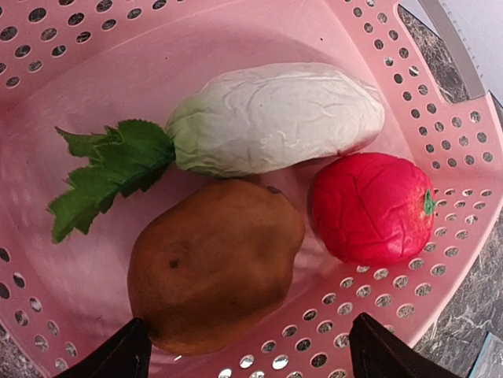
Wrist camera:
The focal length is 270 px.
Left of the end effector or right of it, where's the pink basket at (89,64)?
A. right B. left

B

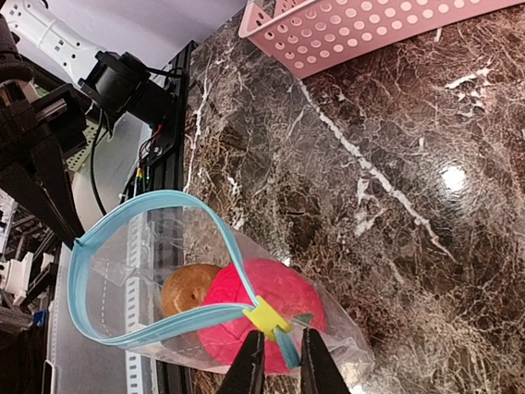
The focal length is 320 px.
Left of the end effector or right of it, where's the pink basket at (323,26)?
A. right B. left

A

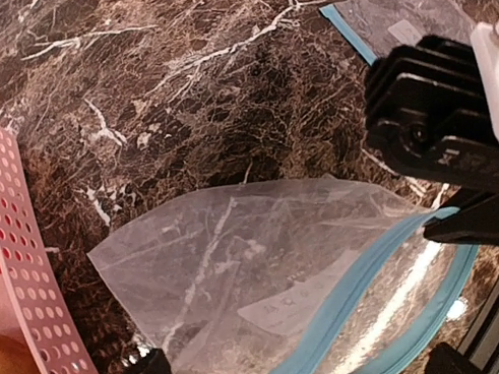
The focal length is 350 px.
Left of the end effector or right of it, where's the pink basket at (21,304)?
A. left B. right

A

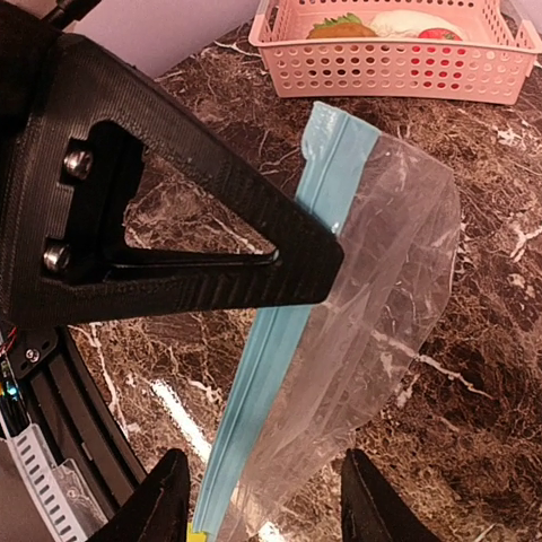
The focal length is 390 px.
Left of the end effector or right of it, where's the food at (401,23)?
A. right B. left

A

